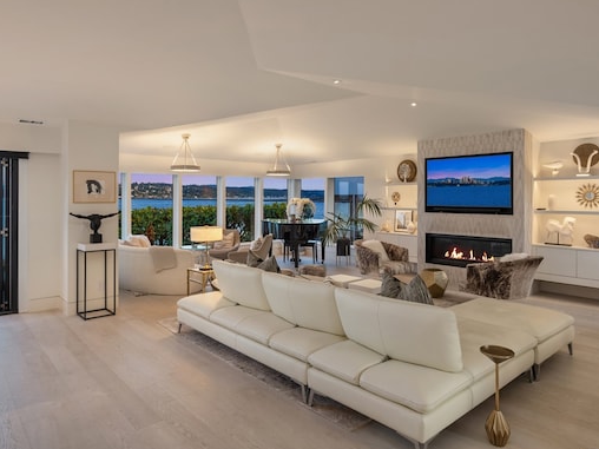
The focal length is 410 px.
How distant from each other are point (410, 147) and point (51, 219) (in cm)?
678

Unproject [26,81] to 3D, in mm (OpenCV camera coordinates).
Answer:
(-2844, -1486, 4215)

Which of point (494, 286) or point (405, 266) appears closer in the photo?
point (494, 286)

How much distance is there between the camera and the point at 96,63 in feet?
13.0

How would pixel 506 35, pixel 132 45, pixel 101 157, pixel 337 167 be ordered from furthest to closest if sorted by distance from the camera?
1. pixel 337 167
2. pixel 101 157
3. pixel 132 45
4. pixel 506 35

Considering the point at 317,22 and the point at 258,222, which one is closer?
the point at 317,22

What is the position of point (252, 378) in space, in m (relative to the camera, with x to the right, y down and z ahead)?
(-0.42, 1.38, 3.62)

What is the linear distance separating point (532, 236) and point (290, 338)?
5454 millimetres

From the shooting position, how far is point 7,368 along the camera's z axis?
3.82m

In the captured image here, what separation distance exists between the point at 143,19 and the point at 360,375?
3237 millimetres

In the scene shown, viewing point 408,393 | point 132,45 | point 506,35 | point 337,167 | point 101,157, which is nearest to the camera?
point 408,393

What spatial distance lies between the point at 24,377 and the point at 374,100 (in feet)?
18.8

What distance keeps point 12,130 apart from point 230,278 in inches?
152

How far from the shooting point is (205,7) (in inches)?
127

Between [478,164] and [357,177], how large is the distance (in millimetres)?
4009

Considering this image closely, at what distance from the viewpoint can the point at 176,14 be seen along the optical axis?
3.29 metres

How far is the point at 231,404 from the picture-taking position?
10.3ft

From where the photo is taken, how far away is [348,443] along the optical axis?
2661 mm

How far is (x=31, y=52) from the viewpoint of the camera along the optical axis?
11.9ft

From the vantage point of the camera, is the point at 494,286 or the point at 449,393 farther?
the point at 494,286

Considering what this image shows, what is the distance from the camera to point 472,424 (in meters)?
2.91

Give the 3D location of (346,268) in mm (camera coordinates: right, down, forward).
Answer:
(1097, 1030, 9583)

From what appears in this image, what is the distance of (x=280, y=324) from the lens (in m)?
3.76
